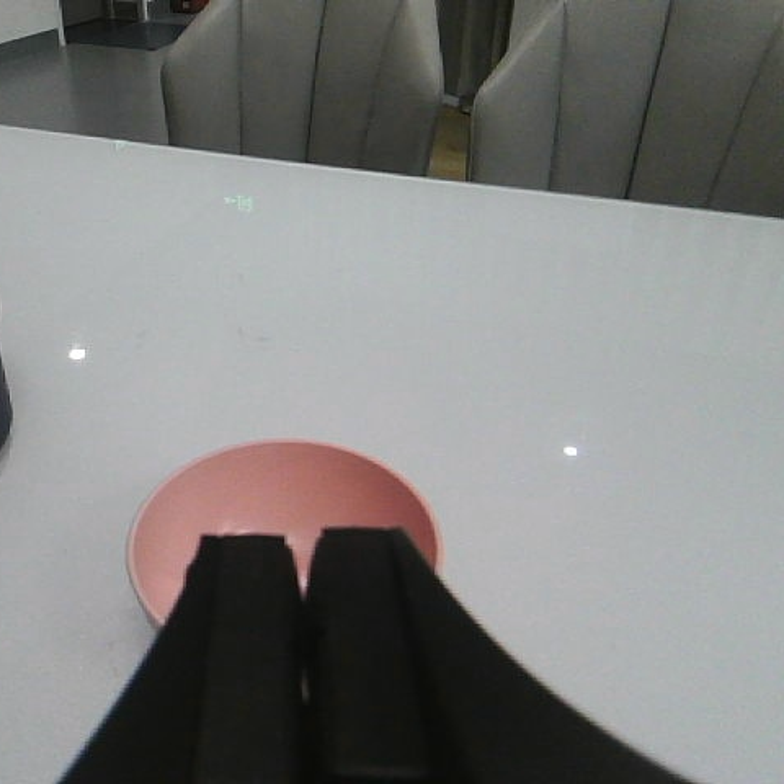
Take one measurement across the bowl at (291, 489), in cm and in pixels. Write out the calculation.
True size ≈ 13.3 cm
Edges: (128, 549), (414, 490)
Size in the image = √((414 - 128)² + (549 - 490)²) = 292 px
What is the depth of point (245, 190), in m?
0.867
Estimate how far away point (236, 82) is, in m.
1.377
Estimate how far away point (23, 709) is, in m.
0.342
